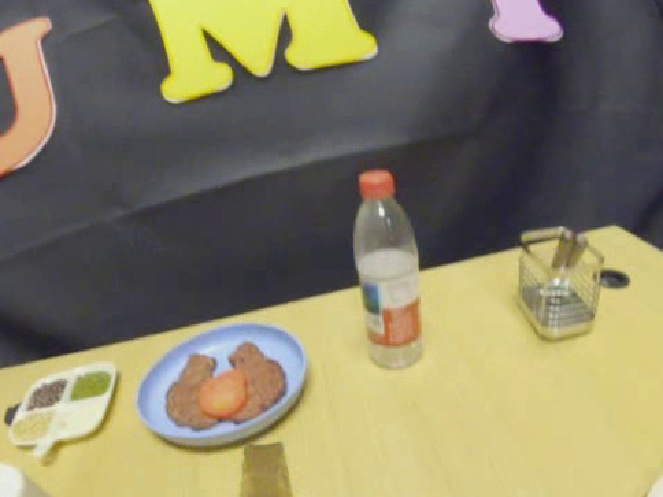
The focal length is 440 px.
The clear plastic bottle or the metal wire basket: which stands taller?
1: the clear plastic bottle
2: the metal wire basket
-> 1: the clear plastic bottle
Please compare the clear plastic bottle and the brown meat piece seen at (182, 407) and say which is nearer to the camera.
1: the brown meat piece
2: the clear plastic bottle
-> 2: the clear plastic bottle
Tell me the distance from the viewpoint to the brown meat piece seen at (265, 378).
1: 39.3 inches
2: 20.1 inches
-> 2: 20.1 inches
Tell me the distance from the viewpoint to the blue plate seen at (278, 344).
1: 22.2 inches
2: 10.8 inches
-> 1: 22.2 inches
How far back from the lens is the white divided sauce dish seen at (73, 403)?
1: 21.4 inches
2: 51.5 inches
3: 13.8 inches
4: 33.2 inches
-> 1: 21.4 inches
